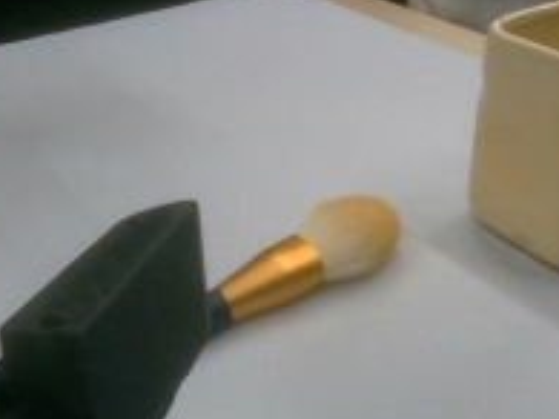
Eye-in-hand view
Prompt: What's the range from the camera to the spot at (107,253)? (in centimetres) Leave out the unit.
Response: 8

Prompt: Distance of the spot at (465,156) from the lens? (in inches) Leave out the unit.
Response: 15

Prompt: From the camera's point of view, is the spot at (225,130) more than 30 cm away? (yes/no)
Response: yes

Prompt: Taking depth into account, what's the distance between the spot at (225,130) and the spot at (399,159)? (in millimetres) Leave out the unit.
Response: 122

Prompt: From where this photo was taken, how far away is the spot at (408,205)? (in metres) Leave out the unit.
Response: 0.35

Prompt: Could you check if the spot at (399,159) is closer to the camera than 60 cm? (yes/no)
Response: yes

